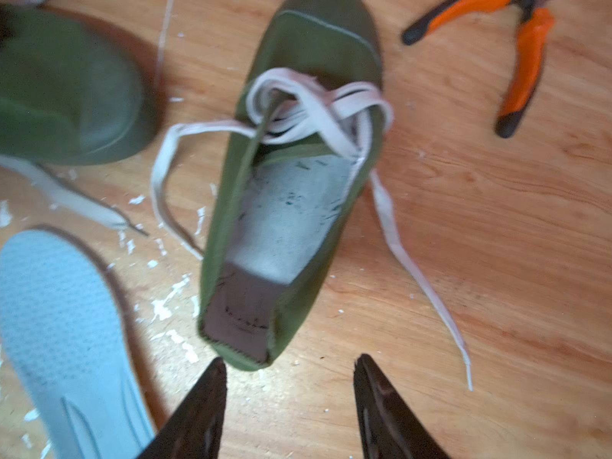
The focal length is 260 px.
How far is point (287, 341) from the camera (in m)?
0.159
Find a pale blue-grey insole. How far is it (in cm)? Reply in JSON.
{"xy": [61, 329], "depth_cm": 19.9}
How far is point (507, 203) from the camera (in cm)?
22.9
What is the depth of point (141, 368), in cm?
20.3
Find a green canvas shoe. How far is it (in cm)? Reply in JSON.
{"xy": [282, 215], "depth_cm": 20.2}
